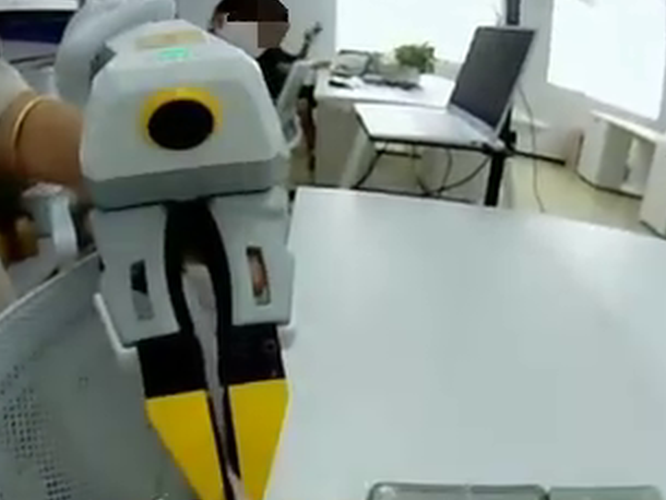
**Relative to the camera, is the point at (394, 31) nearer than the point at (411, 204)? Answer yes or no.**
No.

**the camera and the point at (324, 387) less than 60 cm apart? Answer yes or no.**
Yes.

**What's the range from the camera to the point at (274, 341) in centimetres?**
15.7

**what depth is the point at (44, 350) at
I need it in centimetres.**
19.7

